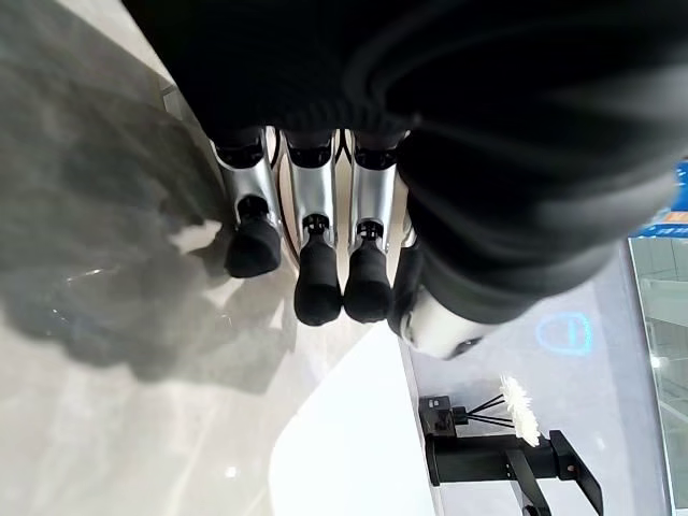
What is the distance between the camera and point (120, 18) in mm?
100

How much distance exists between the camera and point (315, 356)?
0.647 feet

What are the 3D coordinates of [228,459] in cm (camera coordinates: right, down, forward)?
(-4.4, 6.3, 11.7)

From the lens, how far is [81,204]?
0.082 metres

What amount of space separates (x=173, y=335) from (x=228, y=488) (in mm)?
57

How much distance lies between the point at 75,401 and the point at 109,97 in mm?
83

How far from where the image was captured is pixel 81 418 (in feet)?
0.247

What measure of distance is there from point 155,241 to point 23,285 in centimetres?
3.6

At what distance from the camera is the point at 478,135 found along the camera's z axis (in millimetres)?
47

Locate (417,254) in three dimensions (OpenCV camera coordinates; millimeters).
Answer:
(24, -10, 119)

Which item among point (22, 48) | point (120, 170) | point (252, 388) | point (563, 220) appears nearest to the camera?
point (563, 220)

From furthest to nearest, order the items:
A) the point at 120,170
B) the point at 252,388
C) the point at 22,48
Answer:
the point at 252,388
the point at 120,170
the point at 22,48

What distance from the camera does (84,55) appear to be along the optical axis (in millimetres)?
87

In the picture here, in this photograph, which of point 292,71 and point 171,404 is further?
point 171,404

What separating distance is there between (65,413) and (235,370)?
2.28 inches

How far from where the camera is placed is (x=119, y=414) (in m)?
0.083

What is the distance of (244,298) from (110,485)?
0.240ft

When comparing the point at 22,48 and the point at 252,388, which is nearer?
the point at 22,48

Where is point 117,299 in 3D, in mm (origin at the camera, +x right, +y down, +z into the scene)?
(-62, 5, 87)

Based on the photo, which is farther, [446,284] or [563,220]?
[446,284]

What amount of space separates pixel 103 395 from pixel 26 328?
23 mm

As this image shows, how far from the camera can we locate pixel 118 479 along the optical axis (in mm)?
81

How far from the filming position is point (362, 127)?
2.75 inches
